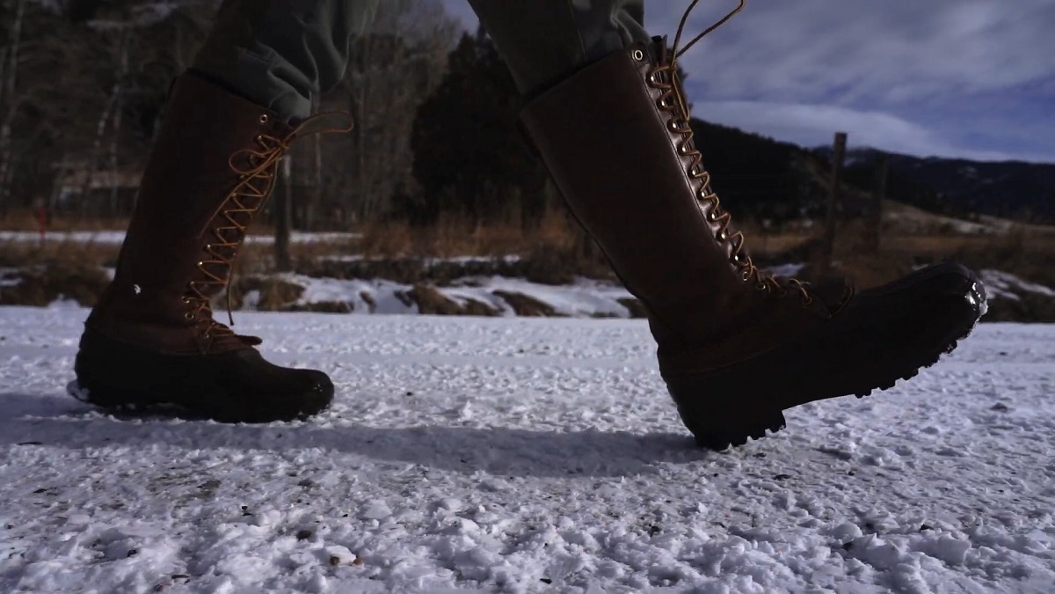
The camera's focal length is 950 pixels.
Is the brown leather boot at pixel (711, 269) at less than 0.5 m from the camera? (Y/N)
N
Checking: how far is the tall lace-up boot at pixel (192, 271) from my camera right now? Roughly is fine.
1.12 m
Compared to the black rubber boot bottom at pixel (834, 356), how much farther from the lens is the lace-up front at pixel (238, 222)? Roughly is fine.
0.16 m
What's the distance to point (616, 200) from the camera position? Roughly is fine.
0.97 m
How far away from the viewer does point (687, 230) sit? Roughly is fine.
0.97 m
